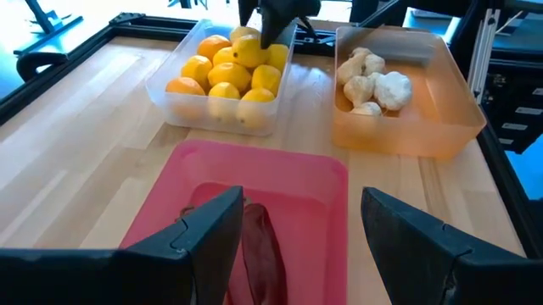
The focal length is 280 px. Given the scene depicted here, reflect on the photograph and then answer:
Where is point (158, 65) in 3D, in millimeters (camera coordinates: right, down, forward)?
(-228, -177, 538)

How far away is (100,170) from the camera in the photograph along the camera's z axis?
14.27 inches

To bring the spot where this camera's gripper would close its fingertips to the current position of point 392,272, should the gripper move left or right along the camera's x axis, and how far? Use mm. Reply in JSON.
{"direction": "right", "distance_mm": 27}

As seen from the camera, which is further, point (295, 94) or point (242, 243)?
point (295, 94)

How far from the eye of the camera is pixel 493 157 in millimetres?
380

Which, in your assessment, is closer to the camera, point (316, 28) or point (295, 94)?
point (295, 94)

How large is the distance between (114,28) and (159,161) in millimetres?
427

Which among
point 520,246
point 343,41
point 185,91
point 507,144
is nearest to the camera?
point 520,246

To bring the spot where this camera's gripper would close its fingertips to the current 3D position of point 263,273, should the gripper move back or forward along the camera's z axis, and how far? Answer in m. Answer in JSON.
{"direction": "forward", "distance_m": 0.135}

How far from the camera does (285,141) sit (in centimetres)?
39.8

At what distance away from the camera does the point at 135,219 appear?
24.0 centimetres

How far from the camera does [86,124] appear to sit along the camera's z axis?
0.424 metres

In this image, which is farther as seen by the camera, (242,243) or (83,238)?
(83,238)

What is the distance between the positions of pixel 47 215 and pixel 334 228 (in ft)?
1.080

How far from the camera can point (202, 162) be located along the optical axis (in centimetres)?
32.2

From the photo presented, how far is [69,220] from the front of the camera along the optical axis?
31.3 centimetres

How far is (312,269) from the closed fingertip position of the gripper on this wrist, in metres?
0.195

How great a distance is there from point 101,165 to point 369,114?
14.53 inches

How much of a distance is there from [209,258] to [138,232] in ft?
0.662

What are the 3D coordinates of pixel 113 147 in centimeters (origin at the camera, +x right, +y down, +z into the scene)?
(-22.9, -1.1, 39.0)

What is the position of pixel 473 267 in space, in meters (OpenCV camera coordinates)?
(0.040, 0.023, 0.055)

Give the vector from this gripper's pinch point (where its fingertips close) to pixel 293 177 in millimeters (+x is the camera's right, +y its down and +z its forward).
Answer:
(12, 6, 206)

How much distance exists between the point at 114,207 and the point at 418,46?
557mm

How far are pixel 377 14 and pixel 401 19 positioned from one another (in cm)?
5.2

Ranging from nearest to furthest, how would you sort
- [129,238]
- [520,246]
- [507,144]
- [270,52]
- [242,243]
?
[129,238]
[242,243]
[520,246]
[270,52]
[507,144]

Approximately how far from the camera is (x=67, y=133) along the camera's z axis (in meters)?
0.409

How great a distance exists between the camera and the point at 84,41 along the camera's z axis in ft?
1.829
